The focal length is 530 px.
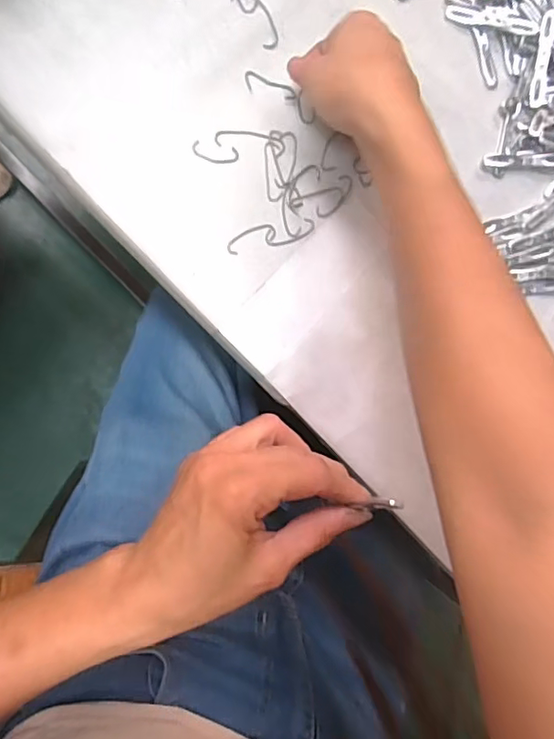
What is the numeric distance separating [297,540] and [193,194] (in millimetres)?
241

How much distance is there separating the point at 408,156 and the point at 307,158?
0.13m

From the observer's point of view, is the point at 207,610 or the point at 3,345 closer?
the point at 207,610

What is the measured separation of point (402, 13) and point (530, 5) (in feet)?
0.33

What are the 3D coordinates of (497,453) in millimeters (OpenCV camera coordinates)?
(100, 38, 249)

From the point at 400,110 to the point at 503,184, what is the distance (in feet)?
0.56

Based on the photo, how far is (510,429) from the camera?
0.25 meters

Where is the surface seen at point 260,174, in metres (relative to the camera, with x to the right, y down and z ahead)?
(-0.012, -0.139, 0.375)

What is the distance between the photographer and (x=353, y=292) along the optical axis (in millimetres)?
386

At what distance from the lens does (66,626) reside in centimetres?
24.7

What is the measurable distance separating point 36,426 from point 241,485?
101.2cm

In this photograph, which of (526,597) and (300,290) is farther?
(300,290)

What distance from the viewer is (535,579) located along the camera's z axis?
22.6 centimetres

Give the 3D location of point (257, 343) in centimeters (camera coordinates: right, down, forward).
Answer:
(-1.4, -1.8, 37.7)

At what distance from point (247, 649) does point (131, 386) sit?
9.28 inches

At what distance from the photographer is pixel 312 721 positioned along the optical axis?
352 mm

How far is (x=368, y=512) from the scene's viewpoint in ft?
0.90

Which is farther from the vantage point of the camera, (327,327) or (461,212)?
(327,327)

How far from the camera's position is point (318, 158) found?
1.257 feet

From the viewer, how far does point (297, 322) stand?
1.251ft

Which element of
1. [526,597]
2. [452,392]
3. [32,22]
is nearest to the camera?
[526,597]

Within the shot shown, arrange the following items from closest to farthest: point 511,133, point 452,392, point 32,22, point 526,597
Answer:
point 526,597 → point 452,392 → point 32,22 → point 511,133

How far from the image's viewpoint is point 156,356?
49.6 cm
